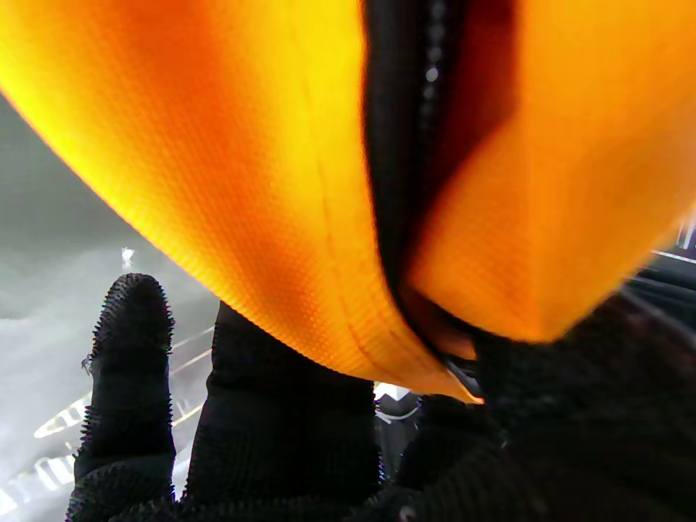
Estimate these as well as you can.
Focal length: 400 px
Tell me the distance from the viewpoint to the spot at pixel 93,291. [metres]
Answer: around 0.519 m
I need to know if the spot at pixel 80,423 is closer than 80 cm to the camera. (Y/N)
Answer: Y
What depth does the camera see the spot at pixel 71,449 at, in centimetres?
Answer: around 54.3 cm
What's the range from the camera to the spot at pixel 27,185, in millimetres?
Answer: around 457 mm
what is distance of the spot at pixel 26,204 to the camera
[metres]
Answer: around 0.457 m
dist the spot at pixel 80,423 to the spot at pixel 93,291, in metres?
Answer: around 0.202 m
